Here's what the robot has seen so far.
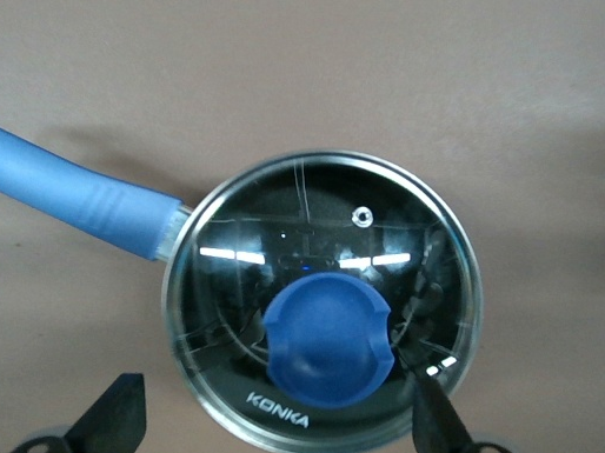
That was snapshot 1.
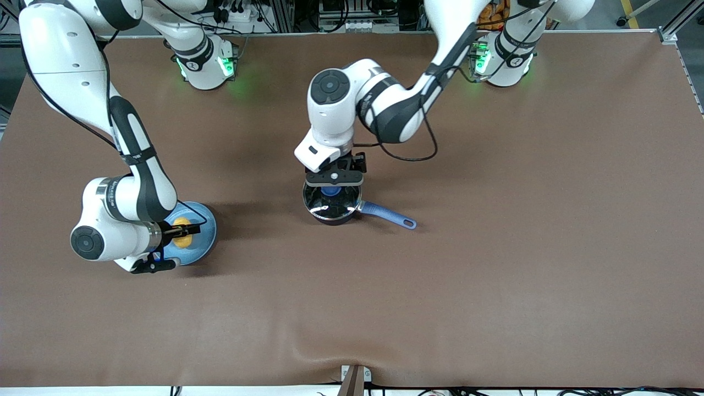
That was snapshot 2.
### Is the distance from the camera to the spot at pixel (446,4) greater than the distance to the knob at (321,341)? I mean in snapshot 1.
Yes

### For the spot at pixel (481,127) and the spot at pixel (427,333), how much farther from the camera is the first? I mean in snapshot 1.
Close to 7.6 centimeters.

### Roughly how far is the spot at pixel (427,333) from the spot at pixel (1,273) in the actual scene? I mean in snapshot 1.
Roughly 29.7 centimeters in a straight line.

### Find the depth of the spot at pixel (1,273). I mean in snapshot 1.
Roughly 32.7 centimeters.

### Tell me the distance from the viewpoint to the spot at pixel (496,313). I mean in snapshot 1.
Its depth is about 32.9 centimeters.

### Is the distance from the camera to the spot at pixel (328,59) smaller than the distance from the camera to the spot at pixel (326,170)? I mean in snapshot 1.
No

